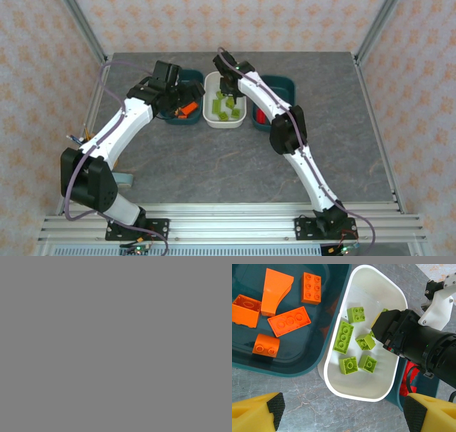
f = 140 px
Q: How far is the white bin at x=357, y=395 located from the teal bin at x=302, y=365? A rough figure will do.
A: Approximately 112 mm.
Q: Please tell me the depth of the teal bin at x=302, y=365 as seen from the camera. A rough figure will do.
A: Roughly 226 mm.
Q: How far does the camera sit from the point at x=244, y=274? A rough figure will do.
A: That's 211 mm.
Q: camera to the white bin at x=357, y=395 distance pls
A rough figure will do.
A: 247 mm, roughly.
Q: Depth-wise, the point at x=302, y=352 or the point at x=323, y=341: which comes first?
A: The closer one is the point at x=323, y=341.
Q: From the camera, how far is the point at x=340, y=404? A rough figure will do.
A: Somewhere near 300 mm.
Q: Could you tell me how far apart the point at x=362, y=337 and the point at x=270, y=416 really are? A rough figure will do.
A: I'd say 243 mm.
